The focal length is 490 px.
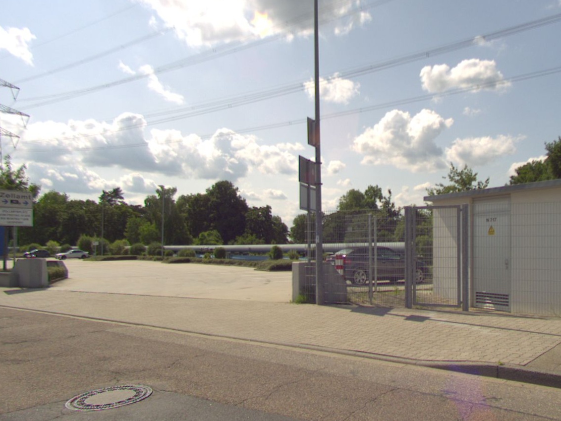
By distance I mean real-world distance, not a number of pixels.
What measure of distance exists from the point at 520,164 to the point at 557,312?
76.1 meters

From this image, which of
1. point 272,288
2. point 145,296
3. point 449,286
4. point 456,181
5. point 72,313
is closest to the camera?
point 72,313

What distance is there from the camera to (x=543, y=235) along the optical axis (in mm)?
10110

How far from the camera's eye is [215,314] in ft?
33.2

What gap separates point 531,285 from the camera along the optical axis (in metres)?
10.4

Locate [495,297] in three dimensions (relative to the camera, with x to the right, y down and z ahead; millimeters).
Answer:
(5220, 2050, 11378)

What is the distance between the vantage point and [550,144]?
2231 inches

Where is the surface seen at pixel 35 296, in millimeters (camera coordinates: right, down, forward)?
(-6818, 2373, 14753)

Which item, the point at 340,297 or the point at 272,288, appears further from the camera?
the point at 272,288

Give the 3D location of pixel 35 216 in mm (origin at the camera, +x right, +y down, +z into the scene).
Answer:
(-10143, 282, 22232)

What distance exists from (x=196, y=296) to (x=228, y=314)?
3.16 metres

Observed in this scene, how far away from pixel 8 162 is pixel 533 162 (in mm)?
70541

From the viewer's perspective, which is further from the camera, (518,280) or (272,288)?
(272,288)

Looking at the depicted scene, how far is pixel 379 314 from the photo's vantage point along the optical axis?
8784 mm

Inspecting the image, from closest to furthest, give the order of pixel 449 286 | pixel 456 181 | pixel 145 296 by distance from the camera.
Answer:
pixel 449 286, pixel 145 296, pixel 456 181

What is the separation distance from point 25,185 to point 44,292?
7.63 meters

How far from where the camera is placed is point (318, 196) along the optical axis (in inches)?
435

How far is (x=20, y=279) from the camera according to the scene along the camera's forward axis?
18.1 meters

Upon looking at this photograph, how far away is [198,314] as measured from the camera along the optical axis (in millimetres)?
10142

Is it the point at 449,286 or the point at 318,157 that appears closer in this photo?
the point at 318,157

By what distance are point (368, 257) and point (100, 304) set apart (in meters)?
6.64

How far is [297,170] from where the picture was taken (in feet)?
37.0

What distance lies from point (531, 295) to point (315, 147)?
5.78 metres
